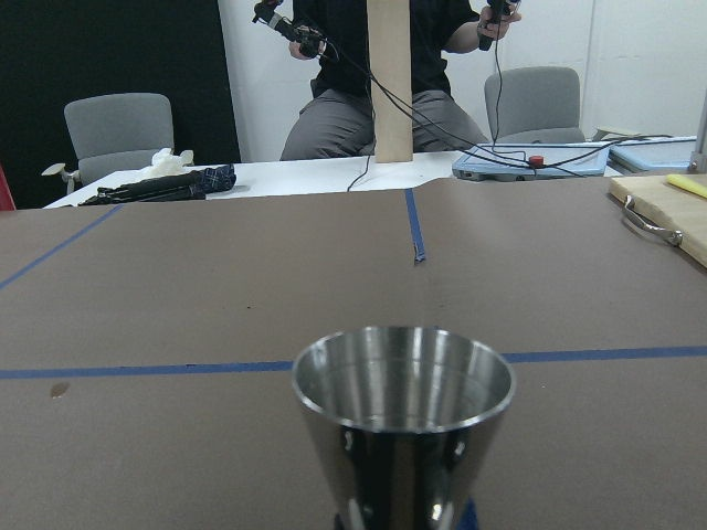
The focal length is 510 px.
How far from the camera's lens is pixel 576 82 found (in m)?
2.080

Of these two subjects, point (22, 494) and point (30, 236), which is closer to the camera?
point (22, 494)

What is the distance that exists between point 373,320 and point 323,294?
2.51 inches

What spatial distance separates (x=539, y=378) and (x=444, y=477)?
15.6 cm

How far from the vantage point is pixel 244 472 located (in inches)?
10.19

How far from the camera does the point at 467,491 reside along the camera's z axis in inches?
7.59

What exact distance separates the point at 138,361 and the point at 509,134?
6.541 ft

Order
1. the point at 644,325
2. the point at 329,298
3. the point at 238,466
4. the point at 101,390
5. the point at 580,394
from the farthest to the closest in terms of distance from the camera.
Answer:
1. the point at 329,298
2. the point at 644,325
3. the point at 101,390
4. the point at 580,394
5. the point at 238,466

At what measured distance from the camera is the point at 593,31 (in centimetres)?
232.3

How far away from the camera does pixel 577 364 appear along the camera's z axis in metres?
0.318

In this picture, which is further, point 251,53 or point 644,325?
point 251,53

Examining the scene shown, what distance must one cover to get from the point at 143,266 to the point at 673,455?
1.512ft

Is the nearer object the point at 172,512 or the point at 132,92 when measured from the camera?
the point at 172,512

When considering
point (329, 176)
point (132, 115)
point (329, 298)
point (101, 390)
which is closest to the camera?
point (101, 390)

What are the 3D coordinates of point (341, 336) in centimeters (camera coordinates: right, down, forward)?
(-0.6, 3.2, 24.1)

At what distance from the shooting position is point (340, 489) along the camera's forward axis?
0.621 feet

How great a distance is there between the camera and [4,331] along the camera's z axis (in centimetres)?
41.2

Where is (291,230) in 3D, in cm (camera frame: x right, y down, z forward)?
(-7.1, -4.2, 57.8)

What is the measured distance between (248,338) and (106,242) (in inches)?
12.15

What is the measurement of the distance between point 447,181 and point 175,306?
0.406 meters

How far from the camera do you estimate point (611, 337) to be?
1.125 ft

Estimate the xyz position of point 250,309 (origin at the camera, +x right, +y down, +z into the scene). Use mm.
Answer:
(-84, 34, 414)

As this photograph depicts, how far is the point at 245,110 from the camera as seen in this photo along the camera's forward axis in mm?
2482
